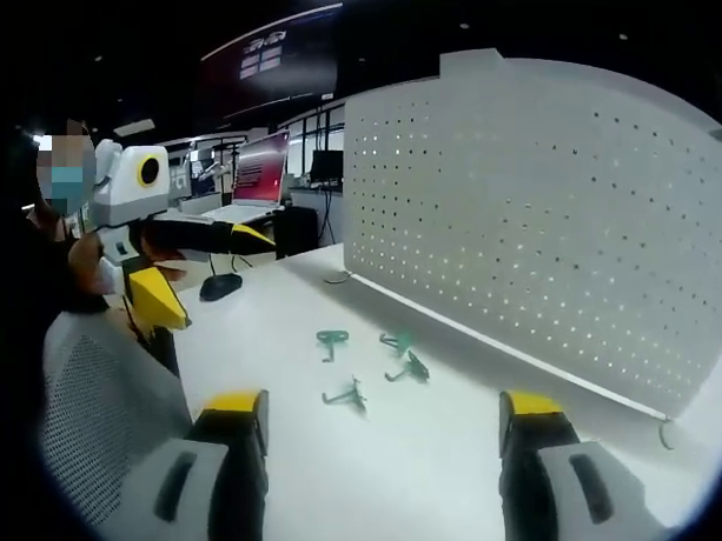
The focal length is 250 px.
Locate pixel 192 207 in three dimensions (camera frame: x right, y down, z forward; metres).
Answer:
(-2.792, -1.045, 3.329)

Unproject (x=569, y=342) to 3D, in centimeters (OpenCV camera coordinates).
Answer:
(26.2, 9.1, 22.3)

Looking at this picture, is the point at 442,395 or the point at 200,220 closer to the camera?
the point at 200,220

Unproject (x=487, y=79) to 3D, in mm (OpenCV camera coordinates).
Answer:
(151, -244, 213)

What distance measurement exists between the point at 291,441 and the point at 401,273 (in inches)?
12.33

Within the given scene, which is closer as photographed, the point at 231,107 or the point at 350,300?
the point at 350,300

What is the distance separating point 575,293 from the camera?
210 millimetres

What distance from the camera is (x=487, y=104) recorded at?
0.228 metres

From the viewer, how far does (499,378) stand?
0.257 metres

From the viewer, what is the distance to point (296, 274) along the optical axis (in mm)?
549

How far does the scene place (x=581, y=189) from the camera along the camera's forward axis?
0.585ft

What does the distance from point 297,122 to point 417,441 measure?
6252 millimetres

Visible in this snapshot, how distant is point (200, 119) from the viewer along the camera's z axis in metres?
0.630

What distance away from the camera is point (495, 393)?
0.775ft

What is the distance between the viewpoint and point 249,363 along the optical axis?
0.952 feet

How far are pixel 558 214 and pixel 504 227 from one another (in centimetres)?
7.3

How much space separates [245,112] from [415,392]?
82.7 cm

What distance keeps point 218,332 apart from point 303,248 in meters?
2.380

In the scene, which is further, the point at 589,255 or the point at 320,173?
the point at 320,173

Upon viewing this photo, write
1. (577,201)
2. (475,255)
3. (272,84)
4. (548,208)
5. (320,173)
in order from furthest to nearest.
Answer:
1. (320,173)
2. (272,84)
3. (475,255)
4. (548,208)
5. (577,201)

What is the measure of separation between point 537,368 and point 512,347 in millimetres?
50

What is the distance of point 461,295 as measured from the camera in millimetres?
343

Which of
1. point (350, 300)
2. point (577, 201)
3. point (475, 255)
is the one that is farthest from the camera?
point (350, 300)
